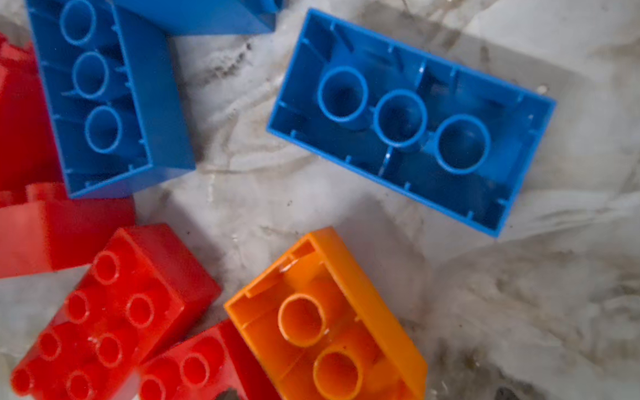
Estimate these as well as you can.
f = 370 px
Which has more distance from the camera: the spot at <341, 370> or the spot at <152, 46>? the spot at <152, 46>
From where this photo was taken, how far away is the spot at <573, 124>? 3.7 in
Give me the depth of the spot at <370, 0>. 4.5 in
